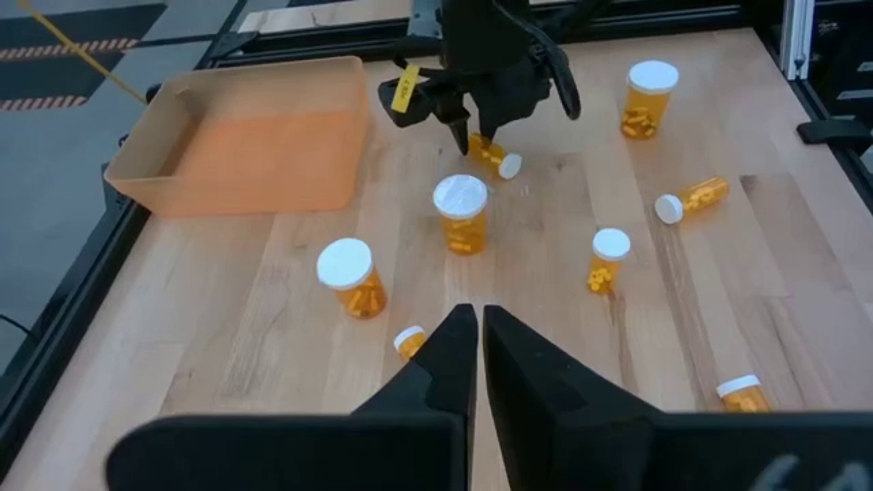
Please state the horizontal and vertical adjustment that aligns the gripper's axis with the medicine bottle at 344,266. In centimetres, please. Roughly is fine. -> 9 cm left and 7 cm down
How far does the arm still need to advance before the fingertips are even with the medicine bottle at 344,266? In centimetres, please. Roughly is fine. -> 22 cm
